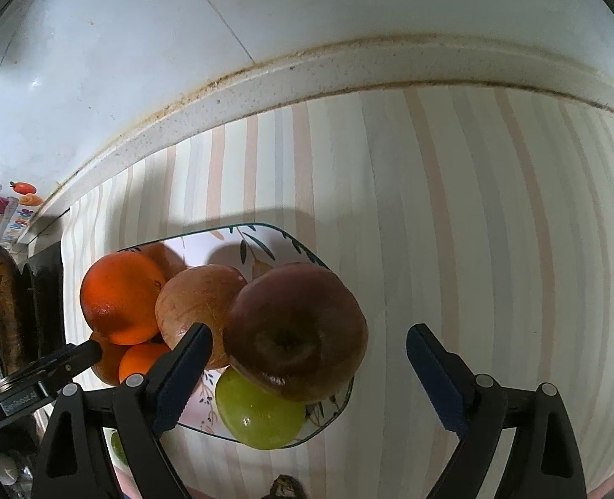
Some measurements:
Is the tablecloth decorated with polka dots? No, the tablecloth has a striped pattern.
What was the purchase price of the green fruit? The photo cannot tell.
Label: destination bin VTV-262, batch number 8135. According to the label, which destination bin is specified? The specified destination bin is VTV-262.
What's farther from the viewpoint: the surface at <128, 139> or the dark apple located at <295, 332>? surface at <128, 139>
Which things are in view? Assorted fruit, a patterned plate, a striped cloth and black gripper parts.
